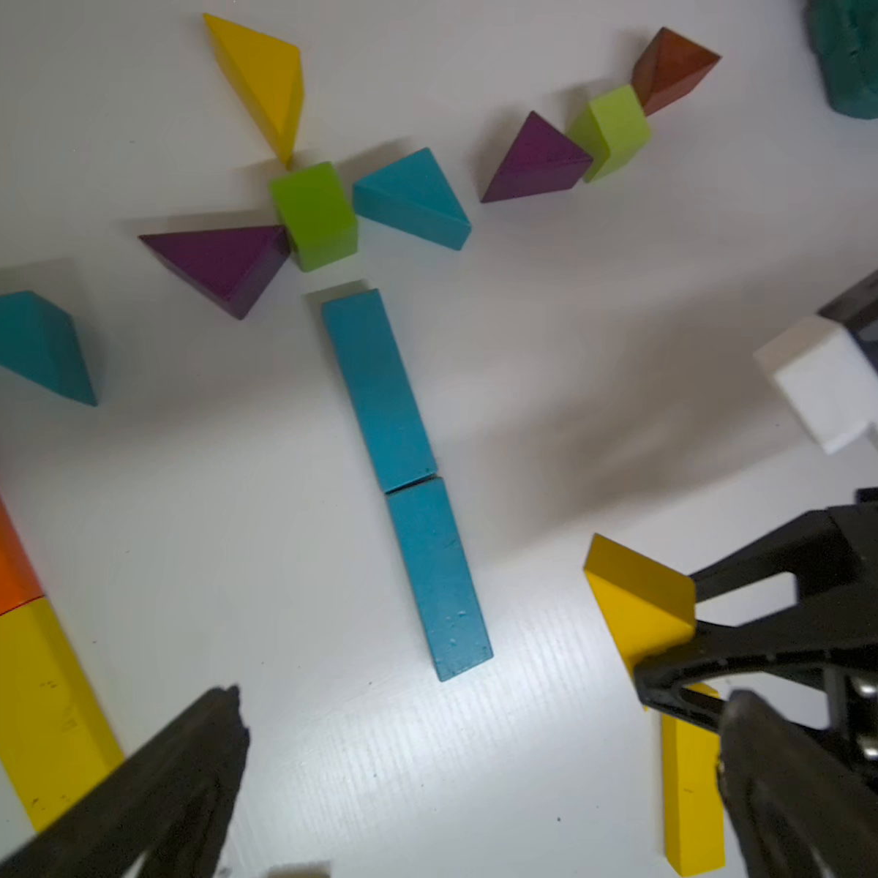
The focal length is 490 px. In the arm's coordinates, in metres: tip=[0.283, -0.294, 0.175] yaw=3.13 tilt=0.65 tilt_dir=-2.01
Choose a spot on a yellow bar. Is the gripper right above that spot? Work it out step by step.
Yellow bar: pixel (23, 707)
Spot straight below the gripper: (388, 583)
Offset right in the picture ~ -0.144 m
Offset up in the picture ~ -0.036 m
Picture right, in the arm's axes = (cos(yaw), sin(yaw)) = (cos(3.13), sin(3.13)) = (-1.000, 0.012)
Picture up, in the arm's axes = (-sin(yaw), cos(yaw)) = (-0.012, -1.000)
Move = offset right * picture right + offset up * picture up = -0.144 * (-1.000, 0.012) + (-0.036) * (-0.012, -1.000) = (0.144, 0.034) m
Target = tip + move = (0.283, -0.294) + (0.144, 0.034) = (0.427, -0.260) m
Length of the move = sqrt(0.144**2 + 0.034**2) = 0.148 m
Lined up (within 0.02 m)? 0.148 >= 0.02, so no
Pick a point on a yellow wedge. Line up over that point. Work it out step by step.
Yellow wedge: pixel (261, 75)
Spot straight below the gripper: (388, 583)
Offset right in the picture ~ -0.063 m
Offset up in the picture ~ 0.215 m
Picture right, in the arm's axes = (cos(yaw), sin(yaw)) = (cos(3.13), sin(3.13)) = (-1.000, 0.012)
Picture up, in the arm's axes = (-sin(yaw), cos(yaw)) = (-0.012, -1.000)
Move = offset right * picture right + offset up * picture up = -0.063 * (-1.000, 0.012) + 0.215 * (-0.012, -1.000) = (0.060, -0.216) m
Target = tip + move = (0.283, -0.294) + (0.060, -0.216) = (0.343, -0.510) m
Length of the move = sqrt(0.060**2 + (-0.216)**2) = 0.224 m
Lined up to begin with (within 0.02 m)? 0.224 >= 0.02, so no
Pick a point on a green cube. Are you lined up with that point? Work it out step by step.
Green cube: pixel (312, 212)
Spot straight below the gripper: (388, 583)
Offset right in the picture ~ -0.040 m
Offset up in the picture ~ 0.159 m
Picture right, in the arm's axes = (cos(yaw), sin(yaw)) = (cos(3.13), sin(3.13)) = (-1.000, 0.012)
Picture up, in the arm's axes = (-sin(yaw), cos(yaw)) = (-0.012, -1.000)
Move = offset right * picture right + offset up * picture up = -0.040 * (-1.000, 0.012) + 0.159 * (-0.012, -1.000) = (0.038, -0.159) m
Target = tip + move = (0.283, -0.294) + (0.038, -0.159) = (0.321, -0.453) m
Length of the move = sqrt(0.038**2 + (-0.159)**2) = 0.163 m
Lined up (within 0.02 m)? 0.163 >= 0.02, so no
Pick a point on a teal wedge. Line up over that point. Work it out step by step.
Teal wedge: pixel (413, 197)
Spot straight below the gripper: (388, 583)
Offset right in the picture ~ 0.005 m
Offset up in the picture ~ 0.172 m
Picture right, in the arm's axes = (cos(yaw), sin(yaw)) = (cos(3.13), sin(3.13)) = (-1.000, 0.012)
Picture up, in the arm's axes = (-sin(yaw), cos(yaw)) = (-0.012, -1.000)
Move = offset right * picture right + offset up * picture up = 0.005 * (-1.000, 0.012) + 0.172 * (-0.012, -1.000) = (-0.007, -0.172) m
Target = tip + move = (0.283, -0.294) + (-0.007, -0.172) = (0.276, -0.466) m
Length of the move = sqrt((-0.007)**2 + (-0.172)**2) = 0.172 m
Lined up to begin with (within 0.02 m)? 0.172 >= 0.02, so no
